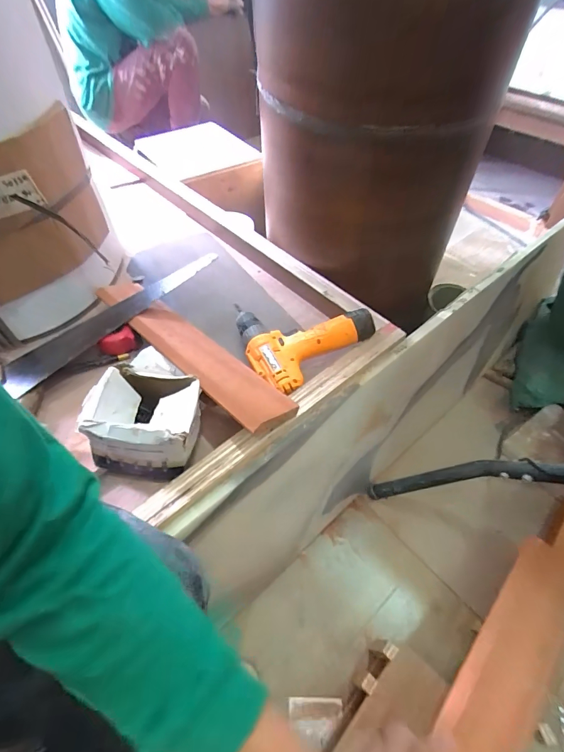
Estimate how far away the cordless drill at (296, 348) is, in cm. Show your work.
Edges: (237, 326), (376, 330)
Real size ≈ 23.3 cm
Size in the image = √((376 − 237)² + (330 − 326)²) = 139 px
Focal length ≈ 370 px
Depth = focal length × real size / size in the image = 370 × 23.3 / 139 = 62.0 cm
